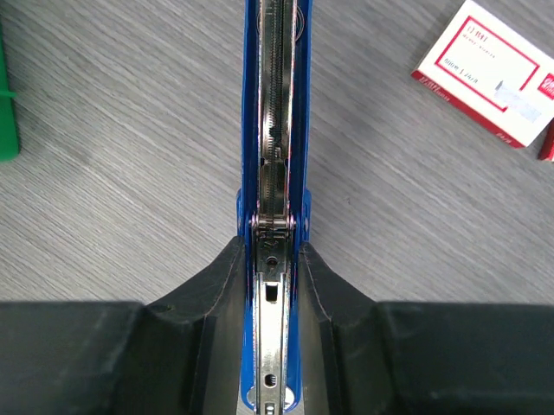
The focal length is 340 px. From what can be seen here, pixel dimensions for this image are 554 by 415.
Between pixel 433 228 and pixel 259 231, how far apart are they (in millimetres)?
116

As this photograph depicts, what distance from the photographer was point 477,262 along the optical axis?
0.632 feet

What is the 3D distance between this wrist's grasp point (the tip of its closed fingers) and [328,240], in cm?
5.8

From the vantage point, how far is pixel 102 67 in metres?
0.189

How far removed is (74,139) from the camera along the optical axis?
19.8 cm

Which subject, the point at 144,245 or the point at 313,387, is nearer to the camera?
the point at 313,387

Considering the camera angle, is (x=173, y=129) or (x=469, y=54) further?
(x=173, y=129)

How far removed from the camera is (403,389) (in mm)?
34

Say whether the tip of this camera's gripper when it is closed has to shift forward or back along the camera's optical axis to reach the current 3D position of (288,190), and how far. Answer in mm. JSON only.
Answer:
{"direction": "back", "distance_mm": 27}

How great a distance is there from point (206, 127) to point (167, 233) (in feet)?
0.223

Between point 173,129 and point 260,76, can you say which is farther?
point 173,129

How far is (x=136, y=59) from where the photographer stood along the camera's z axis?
0.613ft

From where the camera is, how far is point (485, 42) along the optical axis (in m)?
0.160

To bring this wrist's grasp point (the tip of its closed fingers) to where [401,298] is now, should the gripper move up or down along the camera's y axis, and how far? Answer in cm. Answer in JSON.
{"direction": "down", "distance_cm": 3.6}

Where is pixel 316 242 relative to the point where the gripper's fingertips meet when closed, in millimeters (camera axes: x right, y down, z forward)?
(25, 3, 49)

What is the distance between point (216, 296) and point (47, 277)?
0.625 ft

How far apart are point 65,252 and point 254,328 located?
5.79 inches

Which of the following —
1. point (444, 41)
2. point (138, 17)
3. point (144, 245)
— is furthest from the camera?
point (144, 245)

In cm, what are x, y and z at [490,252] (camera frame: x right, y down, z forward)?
(12.1, 2.6, 19.1)

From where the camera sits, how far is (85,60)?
18.9 cm

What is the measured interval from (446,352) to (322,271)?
74 mm

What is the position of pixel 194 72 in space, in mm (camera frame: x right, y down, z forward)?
(-46, -74, 186)

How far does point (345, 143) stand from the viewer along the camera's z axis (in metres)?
0.186

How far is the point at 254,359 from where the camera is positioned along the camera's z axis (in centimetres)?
14.5

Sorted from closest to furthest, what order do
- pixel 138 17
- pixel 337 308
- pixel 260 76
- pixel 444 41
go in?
pixel 337 308
pixel 260 76
pixel 444 41
pixel 138 17

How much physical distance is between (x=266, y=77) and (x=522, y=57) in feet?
0.436

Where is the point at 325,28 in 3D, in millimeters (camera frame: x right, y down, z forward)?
(24, -93, 176)
